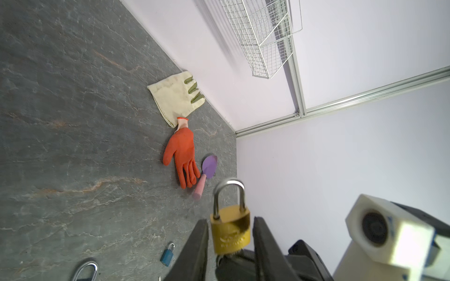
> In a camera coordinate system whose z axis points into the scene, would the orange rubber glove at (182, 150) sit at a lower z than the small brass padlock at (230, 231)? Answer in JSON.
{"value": "no"}
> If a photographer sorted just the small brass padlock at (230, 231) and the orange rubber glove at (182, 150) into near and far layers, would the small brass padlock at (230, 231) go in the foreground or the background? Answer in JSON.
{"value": "the foreground"}
